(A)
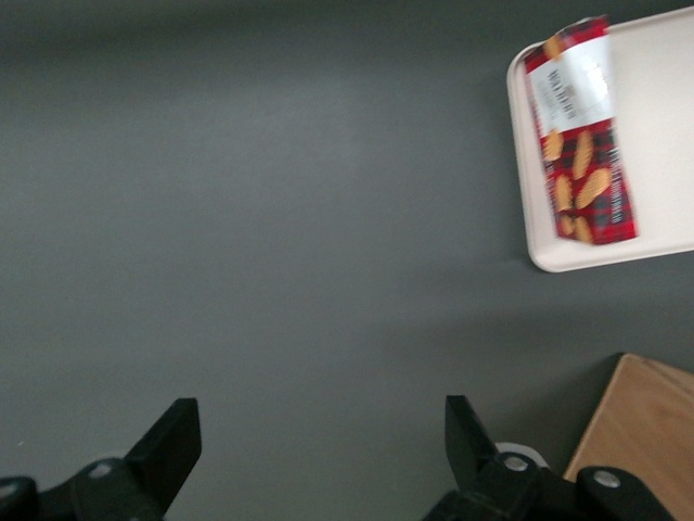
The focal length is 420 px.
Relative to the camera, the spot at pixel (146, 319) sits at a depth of 0.593 metres.
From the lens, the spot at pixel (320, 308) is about 0.563 metres away.
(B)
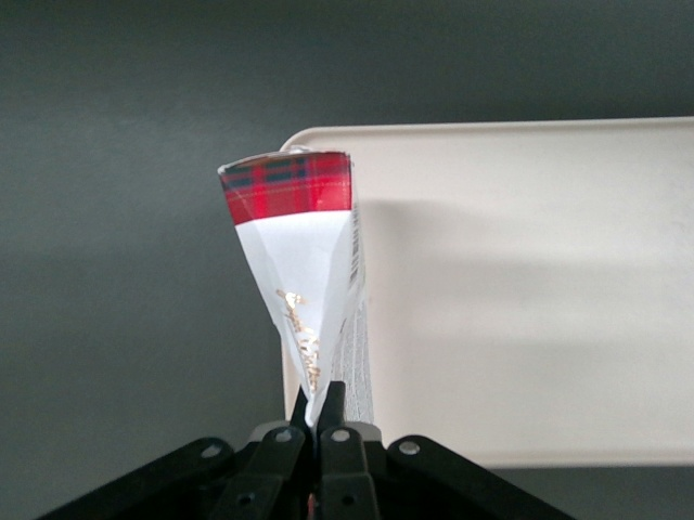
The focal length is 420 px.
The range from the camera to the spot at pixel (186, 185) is 0.320 metres.
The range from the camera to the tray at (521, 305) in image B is 0.326 metres.
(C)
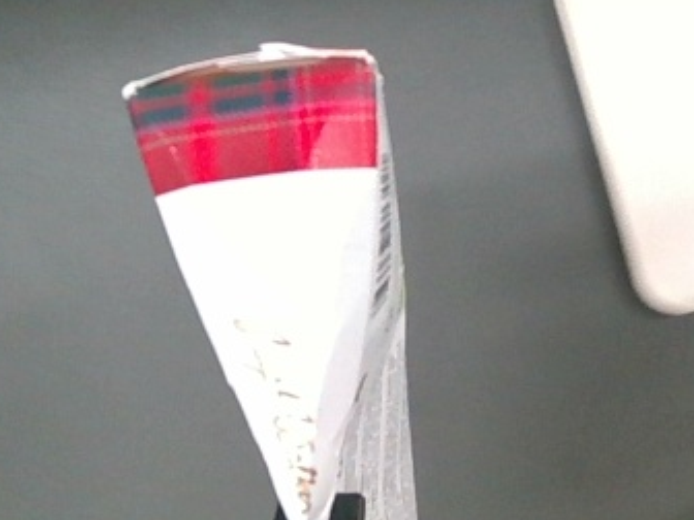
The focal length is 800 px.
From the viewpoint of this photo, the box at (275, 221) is 0.144 metres away.
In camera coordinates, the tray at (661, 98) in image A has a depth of 0.473 metres.
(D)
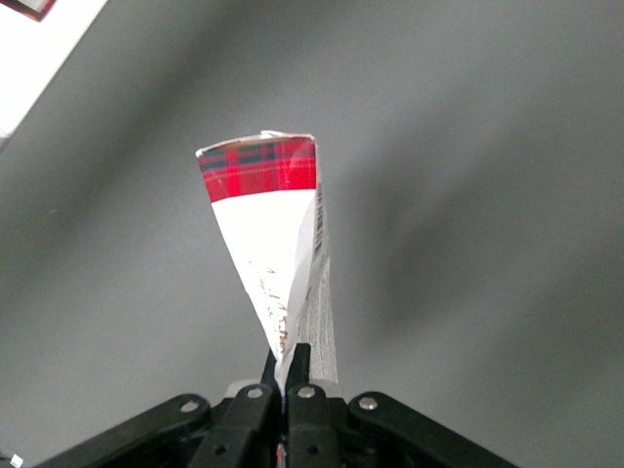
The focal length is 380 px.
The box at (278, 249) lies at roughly 0.142 metres from the camera.
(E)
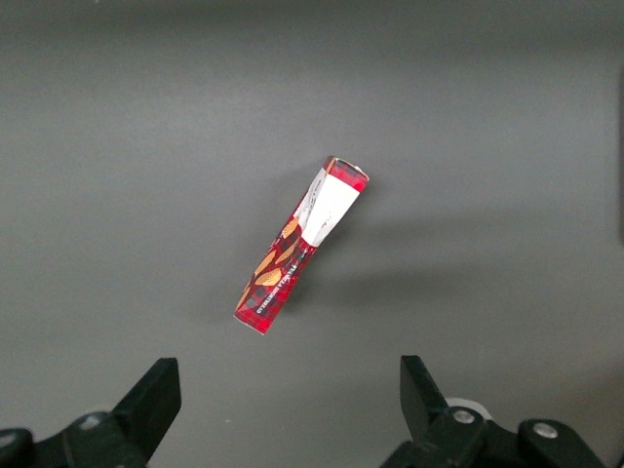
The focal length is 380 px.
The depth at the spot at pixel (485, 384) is 0.553 metres.
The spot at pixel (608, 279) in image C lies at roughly 0.564 metres from the camera.
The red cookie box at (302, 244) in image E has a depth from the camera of 0.401 metres.
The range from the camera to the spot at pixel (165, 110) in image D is 0.437 metres.
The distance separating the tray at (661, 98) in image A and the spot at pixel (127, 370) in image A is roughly 0.772 metres.
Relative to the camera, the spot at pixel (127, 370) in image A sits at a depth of 0.612 metres.
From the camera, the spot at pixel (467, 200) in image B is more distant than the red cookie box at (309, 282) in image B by 0.176 metres.
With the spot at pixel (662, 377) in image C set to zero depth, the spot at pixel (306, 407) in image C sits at -0.438 metres.
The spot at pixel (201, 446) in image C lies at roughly 0.587 metres from the camera.
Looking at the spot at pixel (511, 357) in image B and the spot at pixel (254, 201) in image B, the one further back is the spot at pixel (511, 357) in image B.
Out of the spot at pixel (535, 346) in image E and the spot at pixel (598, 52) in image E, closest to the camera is the spot at pixel (598, 52) in image E.
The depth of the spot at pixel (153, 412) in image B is 0.348 metres.
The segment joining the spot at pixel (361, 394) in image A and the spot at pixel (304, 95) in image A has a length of 0.399 metres.
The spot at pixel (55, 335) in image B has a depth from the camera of 0.340 metres.
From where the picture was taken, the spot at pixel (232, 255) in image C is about 0.143 metres away.
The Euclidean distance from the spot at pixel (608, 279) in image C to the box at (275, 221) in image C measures 0.466 metres.
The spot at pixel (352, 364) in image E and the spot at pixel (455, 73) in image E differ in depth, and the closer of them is the spot at pixel (455, 73) in image E.
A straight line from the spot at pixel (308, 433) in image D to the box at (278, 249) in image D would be 0.068 metres long.
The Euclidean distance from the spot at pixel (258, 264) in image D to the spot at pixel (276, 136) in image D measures 0.050 metres.
